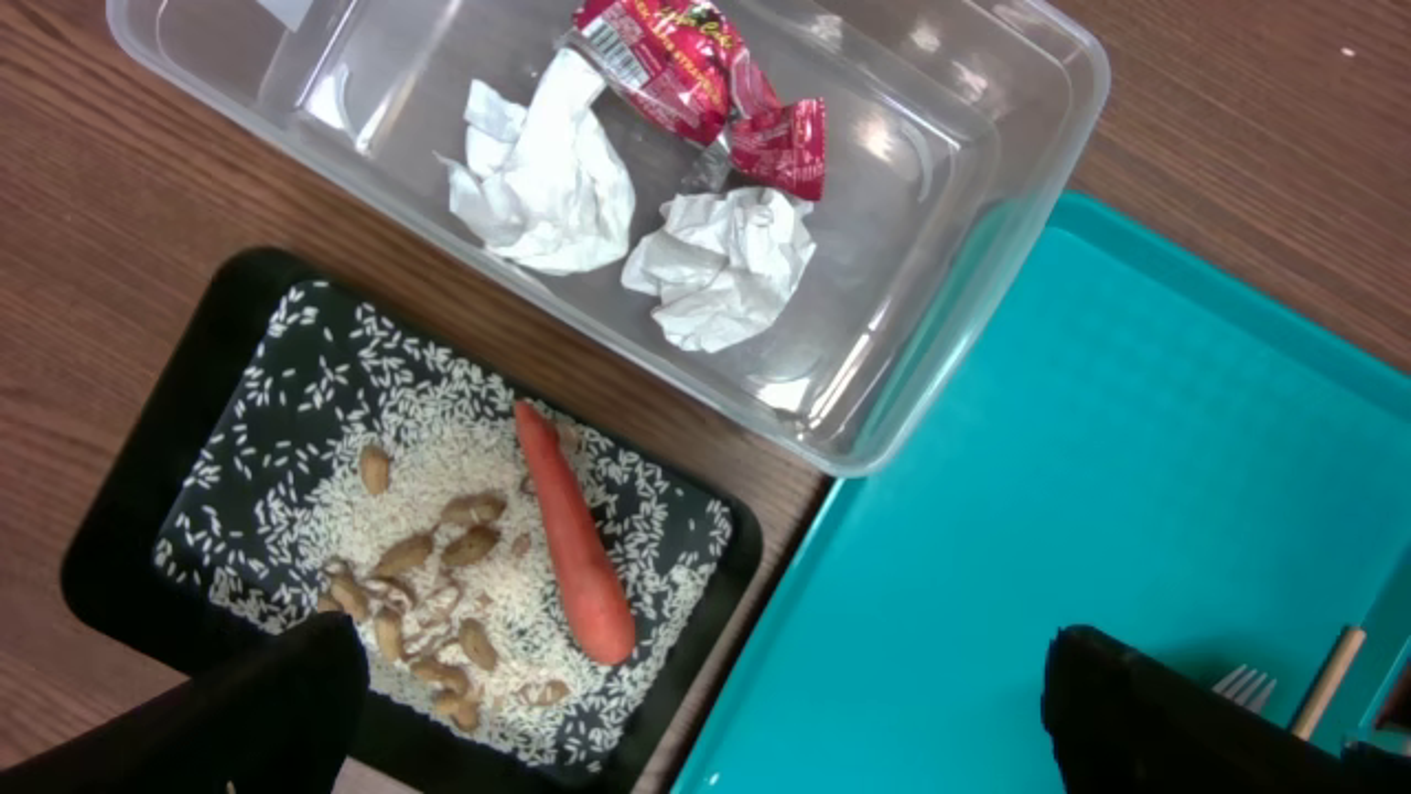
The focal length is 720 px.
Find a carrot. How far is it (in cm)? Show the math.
Position in the image: (589, 587)
Endpoints: (528, 404), (614, 663)
Size in pixels = sqrt((614 - 528)^2 + (663 - 404)^2) = 273 px
True size ≈ 12.8 cm
Distance = focal length * true size / size in pixels = 720 * 12.8 / 273 = 33.8 cm
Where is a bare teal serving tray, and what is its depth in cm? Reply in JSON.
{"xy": [1143, 481], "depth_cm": 36.8}
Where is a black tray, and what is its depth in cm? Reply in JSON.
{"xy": [148, 614], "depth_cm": 34.4}
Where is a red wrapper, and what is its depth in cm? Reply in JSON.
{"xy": [664, 45], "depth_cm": 31.7}
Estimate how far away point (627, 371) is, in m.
0.355
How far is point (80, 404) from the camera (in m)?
0.344
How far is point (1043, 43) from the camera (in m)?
0.261
